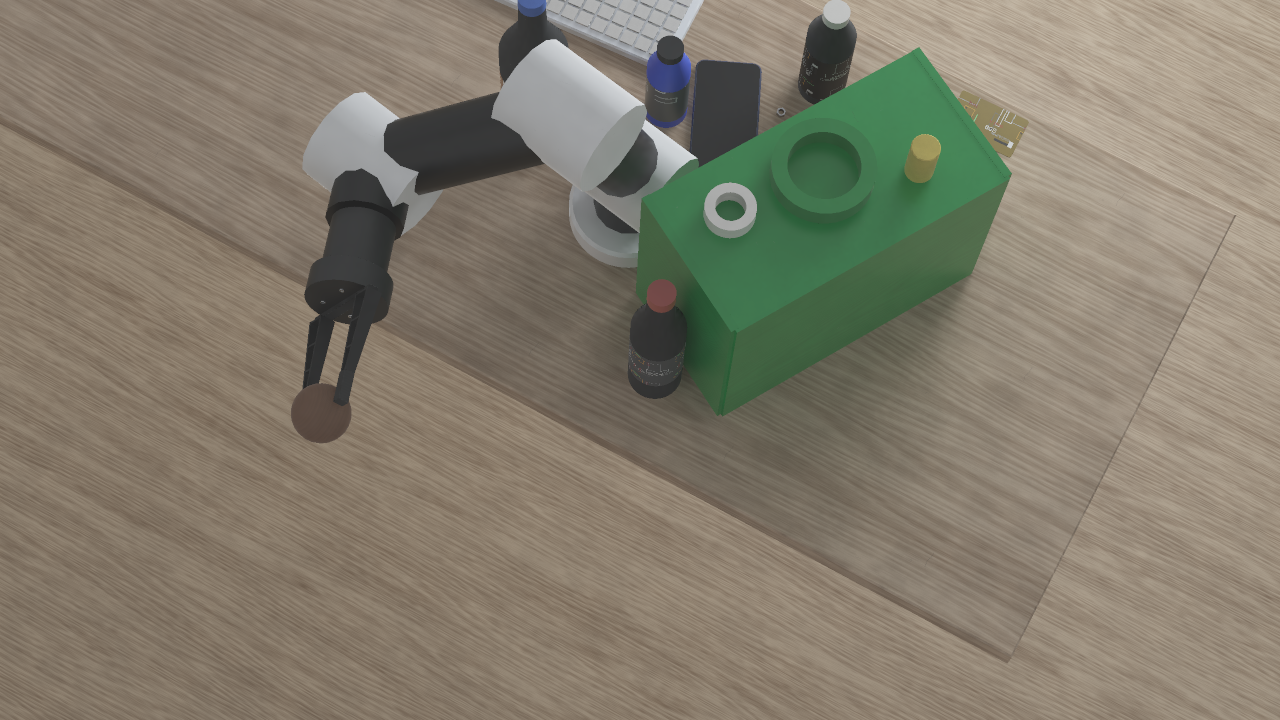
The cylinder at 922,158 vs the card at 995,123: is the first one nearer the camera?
Yes
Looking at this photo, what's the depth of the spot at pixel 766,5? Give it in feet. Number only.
9
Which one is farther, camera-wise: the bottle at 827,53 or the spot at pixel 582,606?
spot at pixel 582,606
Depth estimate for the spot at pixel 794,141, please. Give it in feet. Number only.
8
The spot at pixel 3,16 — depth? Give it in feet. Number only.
9
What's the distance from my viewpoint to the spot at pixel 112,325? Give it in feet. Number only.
11
